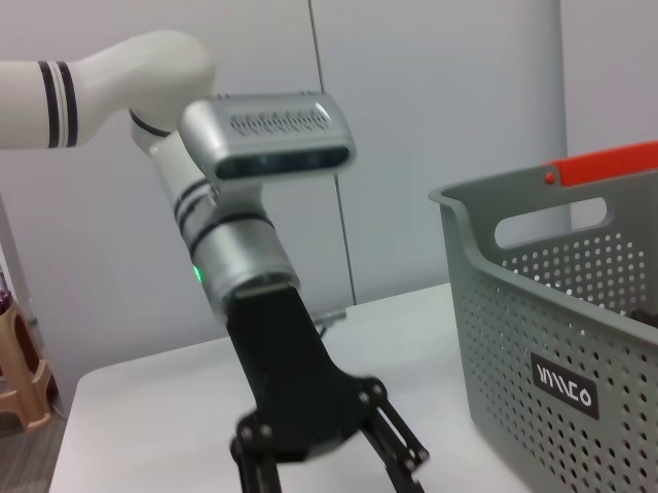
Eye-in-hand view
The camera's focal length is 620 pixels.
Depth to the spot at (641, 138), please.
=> about 74.0 cm
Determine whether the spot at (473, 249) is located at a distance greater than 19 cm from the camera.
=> yes
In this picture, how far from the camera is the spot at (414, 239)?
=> about 87.3 cm
